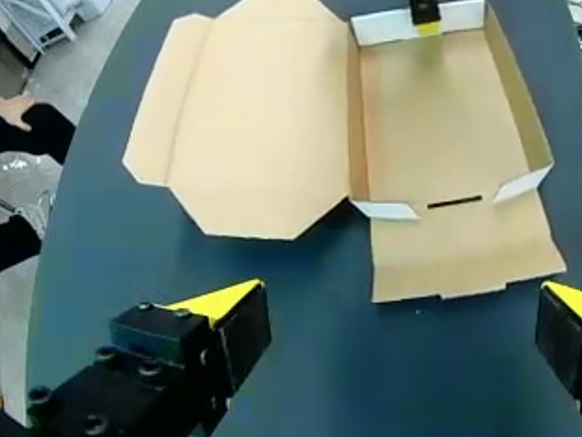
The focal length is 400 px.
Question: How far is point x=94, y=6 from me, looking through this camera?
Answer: 2.413 metres.

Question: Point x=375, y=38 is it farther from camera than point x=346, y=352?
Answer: Yes.

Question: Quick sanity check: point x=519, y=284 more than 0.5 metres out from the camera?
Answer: No.

